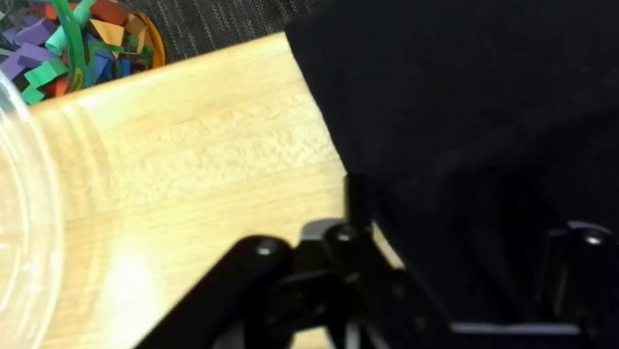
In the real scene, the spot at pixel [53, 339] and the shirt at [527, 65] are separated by 23.1 cm, point to point.
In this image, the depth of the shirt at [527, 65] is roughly 16.5 cm.
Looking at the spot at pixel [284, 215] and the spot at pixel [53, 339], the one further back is the spot at pixel [53, 339].
